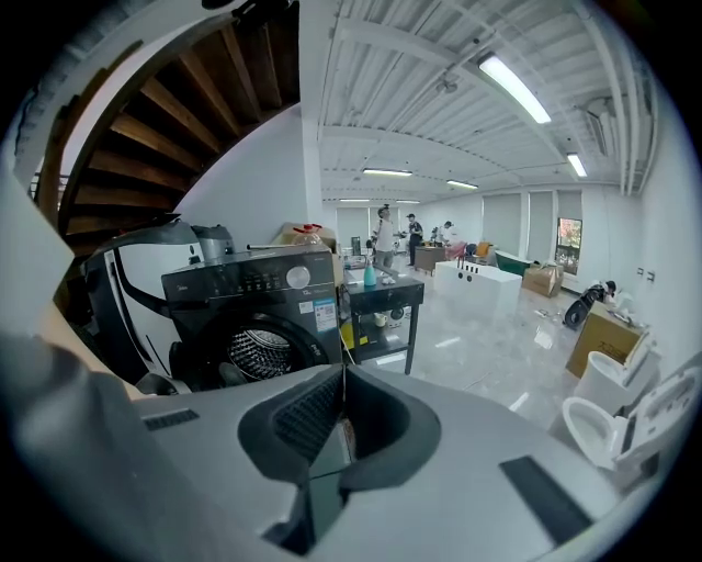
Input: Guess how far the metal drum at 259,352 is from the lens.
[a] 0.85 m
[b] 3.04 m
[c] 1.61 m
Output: [a]
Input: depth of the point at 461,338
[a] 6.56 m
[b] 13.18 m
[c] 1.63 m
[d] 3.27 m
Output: [c]
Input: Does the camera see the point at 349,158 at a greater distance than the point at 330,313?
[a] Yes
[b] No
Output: [a]
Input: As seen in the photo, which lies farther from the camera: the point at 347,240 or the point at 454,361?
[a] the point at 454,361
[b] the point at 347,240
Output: [b]
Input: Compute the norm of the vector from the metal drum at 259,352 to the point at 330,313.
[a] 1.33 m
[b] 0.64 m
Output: [b]
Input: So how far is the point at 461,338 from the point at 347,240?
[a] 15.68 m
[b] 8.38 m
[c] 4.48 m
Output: [c]
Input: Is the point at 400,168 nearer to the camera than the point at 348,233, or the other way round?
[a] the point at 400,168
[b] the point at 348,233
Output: [a]
